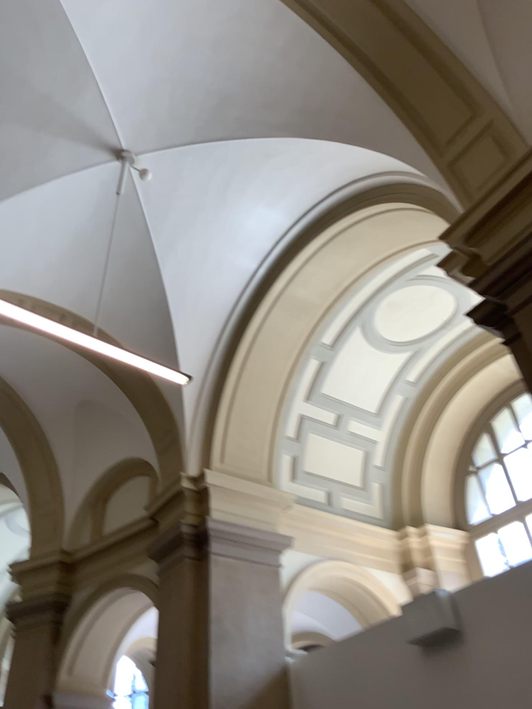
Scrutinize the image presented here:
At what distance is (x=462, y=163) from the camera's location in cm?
398

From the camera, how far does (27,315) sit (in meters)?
3.79

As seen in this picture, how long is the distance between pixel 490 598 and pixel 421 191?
2965 millimetres

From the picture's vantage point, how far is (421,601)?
4.43 m

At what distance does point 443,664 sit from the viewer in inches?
161

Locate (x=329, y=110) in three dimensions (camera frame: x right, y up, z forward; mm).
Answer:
(499, 1928, 4684)

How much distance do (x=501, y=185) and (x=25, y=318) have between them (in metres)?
3.07

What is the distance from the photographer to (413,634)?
4.28 meters

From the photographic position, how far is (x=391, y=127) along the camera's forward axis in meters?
4.40

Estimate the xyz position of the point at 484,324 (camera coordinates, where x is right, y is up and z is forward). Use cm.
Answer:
(137, 18, 369)

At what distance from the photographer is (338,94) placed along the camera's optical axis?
4.59 metres

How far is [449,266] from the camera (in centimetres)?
386

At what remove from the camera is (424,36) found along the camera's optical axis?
4086mm

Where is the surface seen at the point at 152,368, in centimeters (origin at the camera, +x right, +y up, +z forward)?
(-81, -11, 416)
